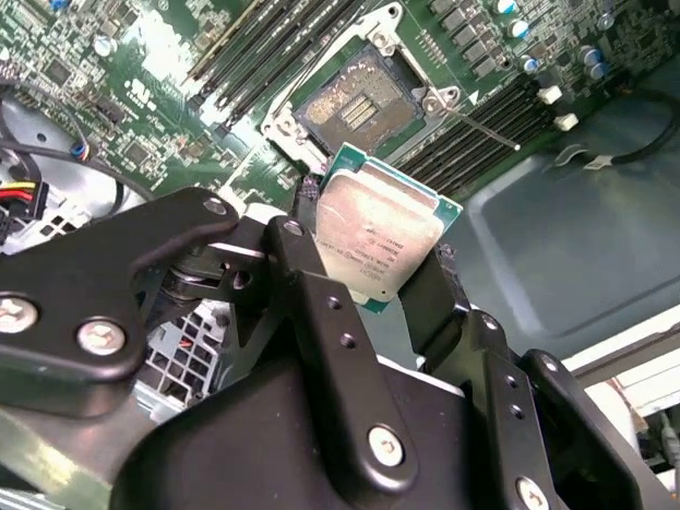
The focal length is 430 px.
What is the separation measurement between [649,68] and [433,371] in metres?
0.23

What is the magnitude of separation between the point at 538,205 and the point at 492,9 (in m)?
0.11

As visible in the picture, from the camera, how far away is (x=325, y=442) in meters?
0.07

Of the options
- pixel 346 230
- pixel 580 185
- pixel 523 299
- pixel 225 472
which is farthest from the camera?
pixel 580 185

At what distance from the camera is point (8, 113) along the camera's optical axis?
0.872 ft

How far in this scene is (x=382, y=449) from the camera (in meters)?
0.06

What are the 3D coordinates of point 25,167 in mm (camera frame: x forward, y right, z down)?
(253, -188, -52)

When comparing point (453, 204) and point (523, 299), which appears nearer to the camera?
point (453, 204)

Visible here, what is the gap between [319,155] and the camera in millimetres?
263

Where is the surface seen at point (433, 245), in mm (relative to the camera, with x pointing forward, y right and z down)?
(150, 32, -3)

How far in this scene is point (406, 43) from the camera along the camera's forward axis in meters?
0.23

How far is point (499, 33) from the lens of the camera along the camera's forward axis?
0.751 ft

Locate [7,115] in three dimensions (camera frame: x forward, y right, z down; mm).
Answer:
(265, -209, -88)

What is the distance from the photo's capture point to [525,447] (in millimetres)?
79

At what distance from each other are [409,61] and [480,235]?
0.351 ft

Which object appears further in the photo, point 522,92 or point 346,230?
point 522,92

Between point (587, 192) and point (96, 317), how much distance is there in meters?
0.23

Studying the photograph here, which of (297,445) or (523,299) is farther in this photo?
(523,299)

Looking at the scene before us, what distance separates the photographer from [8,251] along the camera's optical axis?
0.26 metres

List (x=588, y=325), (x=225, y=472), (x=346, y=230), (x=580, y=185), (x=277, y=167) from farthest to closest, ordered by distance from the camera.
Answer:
1. (x=277, y=167)
2. (x=580, y=185)
3. (x=588, y=325)
4. (x=346, y=230)
5. (x=225, y=472)

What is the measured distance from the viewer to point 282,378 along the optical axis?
0.07 m

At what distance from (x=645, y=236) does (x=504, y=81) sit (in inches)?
4.50

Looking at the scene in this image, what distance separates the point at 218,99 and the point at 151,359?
179mm
